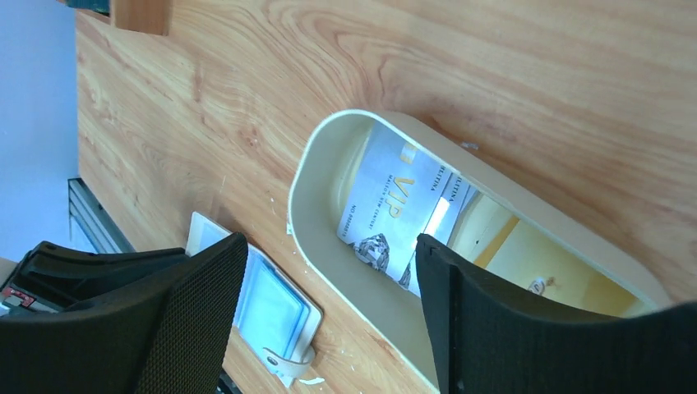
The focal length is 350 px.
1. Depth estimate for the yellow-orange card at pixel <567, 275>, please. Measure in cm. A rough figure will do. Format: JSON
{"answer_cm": 16}
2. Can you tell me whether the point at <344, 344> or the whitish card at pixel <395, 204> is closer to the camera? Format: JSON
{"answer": "whitish card at pixel <395, 204>"}
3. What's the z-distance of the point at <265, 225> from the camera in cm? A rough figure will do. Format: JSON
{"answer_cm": 31}
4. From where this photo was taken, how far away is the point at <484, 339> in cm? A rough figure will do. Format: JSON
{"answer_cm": 8}
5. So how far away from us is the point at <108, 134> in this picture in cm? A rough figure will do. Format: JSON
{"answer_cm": 49}
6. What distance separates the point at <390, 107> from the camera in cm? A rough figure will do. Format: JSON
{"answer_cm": 21}
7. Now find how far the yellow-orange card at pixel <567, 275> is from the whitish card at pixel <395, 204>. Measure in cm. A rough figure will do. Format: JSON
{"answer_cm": 9}
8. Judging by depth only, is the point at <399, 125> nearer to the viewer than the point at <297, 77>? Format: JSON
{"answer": true}
